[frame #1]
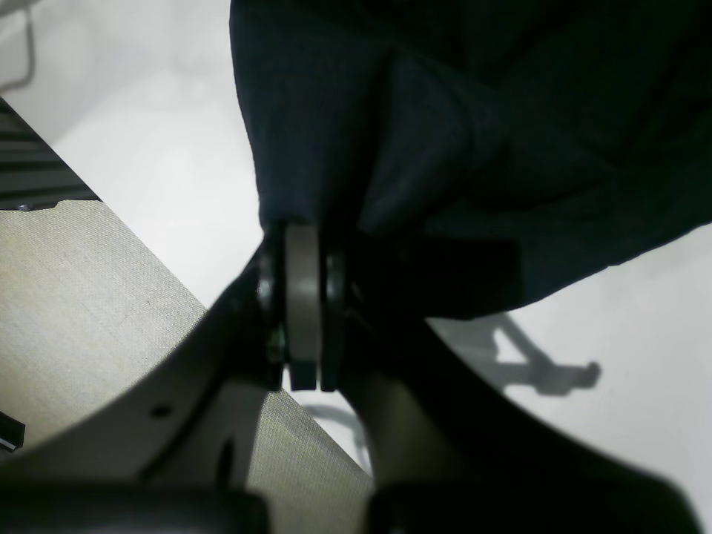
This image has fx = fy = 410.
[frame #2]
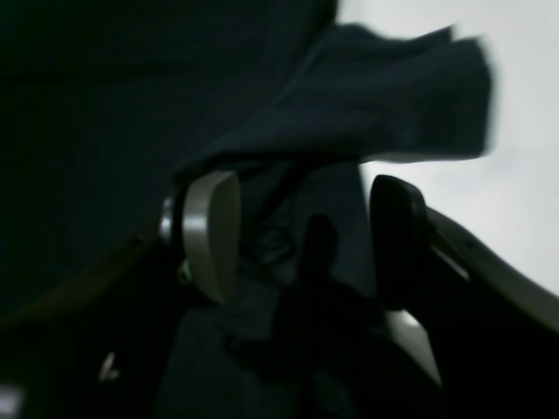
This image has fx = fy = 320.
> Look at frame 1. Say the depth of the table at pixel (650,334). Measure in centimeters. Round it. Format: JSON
{"estimate_cm": 23}
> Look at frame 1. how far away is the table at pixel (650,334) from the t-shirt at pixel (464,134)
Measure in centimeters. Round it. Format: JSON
{"estimate_cm": 15}
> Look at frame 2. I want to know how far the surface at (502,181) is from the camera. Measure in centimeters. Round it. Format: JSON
{"estimate_cm": 20}
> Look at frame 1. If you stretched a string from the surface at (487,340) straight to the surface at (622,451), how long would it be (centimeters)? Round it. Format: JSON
{"estimate_cm": 10}
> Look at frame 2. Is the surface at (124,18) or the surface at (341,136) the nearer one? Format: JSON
{"estimate": "surface at (341,136)"}
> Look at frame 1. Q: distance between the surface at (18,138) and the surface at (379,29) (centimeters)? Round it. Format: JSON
{"estimate_cm": 25}
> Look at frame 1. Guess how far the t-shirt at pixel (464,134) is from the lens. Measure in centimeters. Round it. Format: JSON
{"estimate_cm": 18}
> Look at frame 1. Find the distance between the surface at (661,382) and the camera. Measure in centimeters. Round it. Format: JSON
{"estimate_cm": 23}
